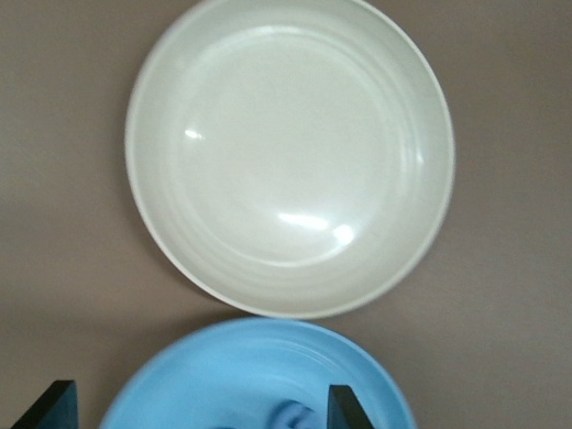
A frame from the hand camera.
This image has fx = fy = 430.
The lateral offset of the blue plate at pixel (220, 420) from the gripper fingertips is 0.5cm to the right.
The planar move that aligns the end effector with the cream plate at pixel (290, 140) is 4.8cm to the right and 11.7cm up.
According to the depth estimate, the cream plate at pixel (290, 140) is 26.4cm from the camera.
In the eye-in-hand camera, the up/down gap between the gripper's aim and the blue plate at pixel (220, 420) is 5.2cm down.
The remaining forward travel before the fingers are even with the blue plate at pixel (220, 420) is 8.6cm.
